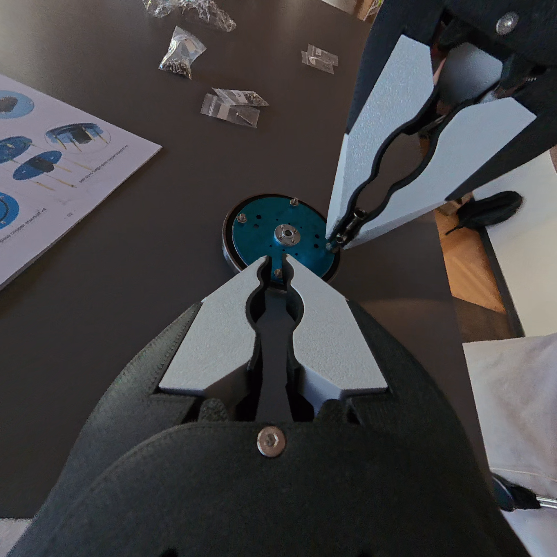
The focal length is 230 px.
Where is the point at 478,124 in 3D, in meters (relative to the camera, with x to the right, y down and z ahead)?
(0.087, -0.067, 0.102)

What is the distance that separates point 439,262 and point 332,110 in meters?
0.272

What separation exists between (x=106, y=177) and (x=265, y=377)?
202 mm

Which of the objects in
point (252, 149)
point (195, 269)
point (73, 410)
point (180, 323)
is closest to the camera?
point (180, 323)

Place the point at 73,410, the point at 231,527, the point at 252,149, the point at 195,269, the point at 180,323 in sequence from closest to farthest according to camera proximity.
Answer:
1. the point at 231,527
2. the point at 180,323
3. the point at 73,410
4. the point at 195,269
5. the point at 252,149

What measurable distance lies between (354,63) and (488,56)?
0.508 metres

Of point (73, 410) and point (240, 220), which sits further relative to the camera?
point (240, 220)

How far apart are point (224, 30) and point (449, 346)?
0.551m

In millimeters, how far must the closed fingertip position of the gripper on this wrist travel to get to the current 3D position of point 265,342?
60

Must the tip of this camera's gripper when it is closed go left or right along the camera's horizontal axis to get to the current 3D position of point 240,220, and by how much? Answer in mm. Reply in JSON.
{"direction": "left", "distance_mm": 28}

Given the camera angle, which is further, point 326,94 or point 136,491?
point 326,94

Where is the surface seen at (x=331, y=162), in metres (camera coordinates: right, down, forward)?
(0.065, -0.142, 0.288)

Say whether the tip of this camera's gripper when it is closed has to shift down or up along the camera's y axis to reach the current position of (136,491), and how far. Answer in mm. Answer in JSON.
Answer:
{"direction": "down", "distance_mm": 54}

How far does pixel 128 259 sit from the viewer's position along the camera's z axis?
16.4 centimetres

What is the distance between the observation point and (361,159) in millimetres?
127

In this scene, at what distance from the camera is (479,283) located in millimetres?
2094

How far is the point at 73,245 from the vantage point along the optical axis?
0.520 ft

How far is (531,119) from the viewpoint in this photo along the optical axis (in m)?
0.094

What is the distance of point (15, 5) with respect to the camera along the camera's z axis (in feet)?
0.877

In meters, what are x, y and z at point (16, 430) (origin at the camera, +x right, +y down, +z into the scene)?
(-0.124, 0.072, 0.111)

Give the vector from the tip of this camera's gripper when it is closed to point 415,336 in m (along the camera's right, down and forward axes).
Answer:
(0.116, 0.063, 0.045)

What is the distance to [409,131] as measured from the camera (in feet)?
0.437

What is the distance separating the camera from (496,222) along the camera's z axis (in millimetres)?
2303

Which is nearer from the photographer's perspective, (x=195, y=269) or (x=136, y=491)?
(x=136, y=491)

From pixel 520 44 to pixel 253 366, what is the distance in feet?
0.486

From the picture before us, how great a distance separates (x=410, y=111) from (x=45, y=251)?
8.89 inches

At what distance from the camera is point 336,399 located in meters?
0.061
